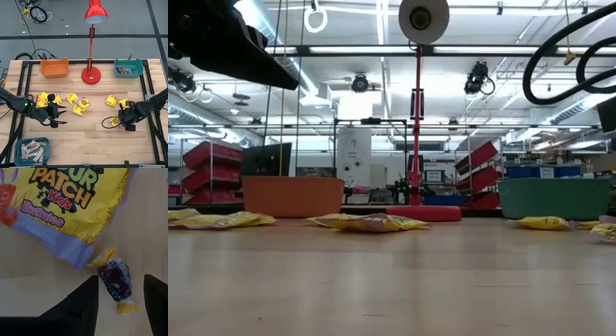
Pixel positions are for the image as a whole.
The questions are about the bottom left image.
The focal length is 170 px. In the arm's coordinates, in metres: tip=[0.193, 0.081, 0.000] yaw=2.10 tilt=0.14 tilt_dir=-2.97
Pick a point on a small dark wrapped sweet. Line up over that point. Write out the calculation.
Small dark wrapped sweet: pixel (115, 280)
Going straight down, the gripper lands at: (117, 280)
Error right in the picture ~ -0.002 m
Error up in the picture ~ 0.000 m
Picture right, in the arm's axes = (cos(yaw), sin(yaw)) = (cos(2.10), sin(2.10)) = (-0.505, 0.863)
Picture up, in the arm's axes = (-sin(yaw), cos(yaw)) = (-0.863, -0.505)
Move = error right * picture right + error up * picture up = -0.002 * (-0.505, 0.863) + 0.000 * (-0.863, -0.505) = (0.001, -0.002) m
Target = tip + move = (0.193, 0.081) + (0.001, -0.002) = (0.194, 0.079) m
Distance to move = sqrt(0.001**2 + (-0.002)**2) = 0.002 m
Lined up already (within 0.02 m)? 0.002 < 0.02, so yes
